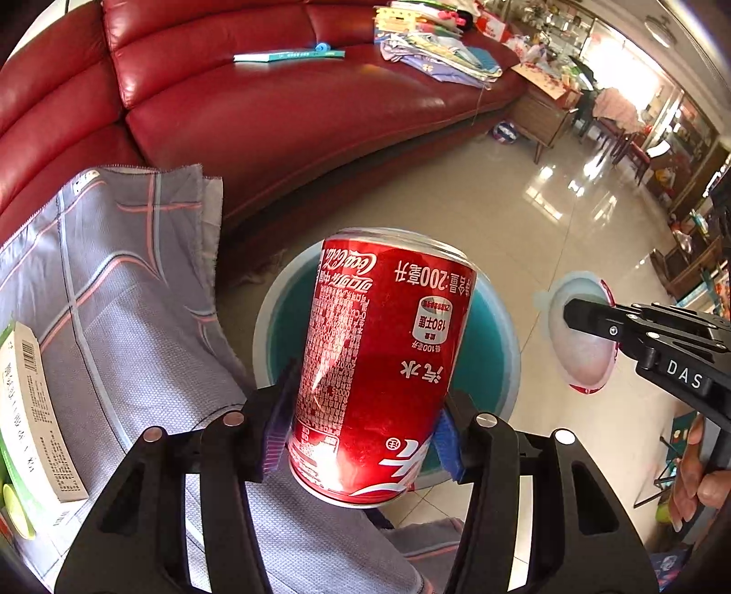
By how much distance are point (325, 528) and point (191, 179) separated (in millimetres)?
410

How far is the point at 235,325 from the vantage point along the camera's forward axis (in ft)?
2.08

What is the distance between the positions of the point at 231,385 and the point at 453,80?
96.9 centimetres

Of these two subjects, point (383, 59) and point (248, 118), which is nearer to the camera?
point (248, 118)

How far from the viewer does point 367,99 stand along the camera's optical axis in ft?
1.64

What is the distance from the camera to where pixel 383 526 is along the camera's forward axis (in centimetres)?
42.3

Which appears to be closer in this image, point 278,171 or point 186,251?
point 186,251

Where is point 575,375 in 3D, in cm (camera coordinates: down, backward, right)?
(4.4, -11.8, 12.4)

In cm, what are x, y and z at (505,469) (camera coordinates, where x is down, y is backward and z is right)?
(4.4, -5.4, 3.7)

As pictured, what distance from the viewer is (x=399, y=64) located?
665mm

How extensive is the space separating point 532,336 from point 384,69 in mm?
912

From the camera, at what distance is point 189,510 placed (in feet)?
0.32

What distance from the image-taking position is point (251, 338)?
62.8cm

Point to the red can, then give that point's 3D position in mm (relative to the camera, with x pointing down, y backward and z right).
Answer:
(384, 366), at (20, -80, 8)

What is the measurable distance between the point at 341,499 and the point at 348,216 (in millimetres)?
827

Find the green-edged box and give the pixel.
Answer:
(32, 407)

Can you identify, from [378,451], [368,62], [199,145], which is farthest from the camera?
[368,62]

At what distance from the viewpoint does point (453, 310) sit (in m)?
0.08

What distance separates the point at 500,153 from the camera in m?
1.28
